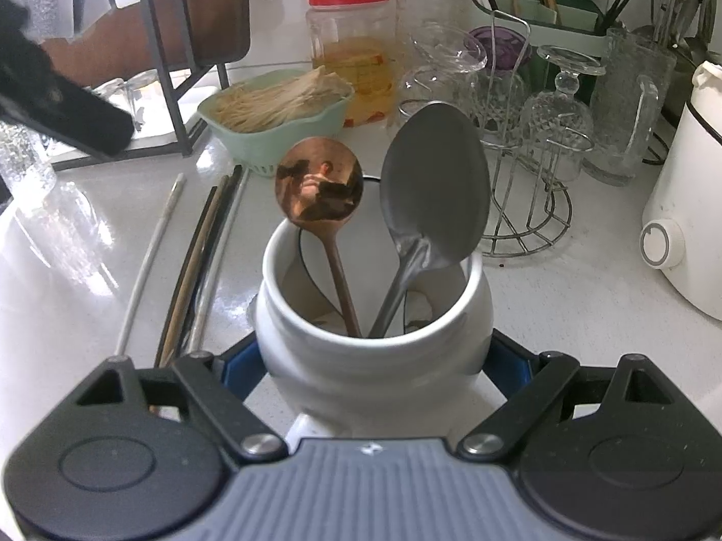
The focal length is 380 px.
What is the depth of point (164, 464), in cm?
4.4
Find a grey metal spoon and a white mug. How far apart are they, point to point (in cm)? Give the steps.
Grey metal spoon: at (436, 185), depth ≈ 10.0 cm
White mug: at (368, 388), depth ≈ 9.2 cm
Offset across the image ≈ 5.6 cm
Depth offset = 10.0 - 9.2 = 0.8 cm
Distance = √(offset across the image² + depth offset²) = √(5.6² + 0.8²) = 5.7 cm
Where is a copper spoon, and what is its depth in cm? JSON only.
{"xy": [319, 190], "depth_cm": 11.1}
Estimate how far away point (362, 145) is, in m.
0.394
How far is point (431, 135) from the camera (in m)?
0.095
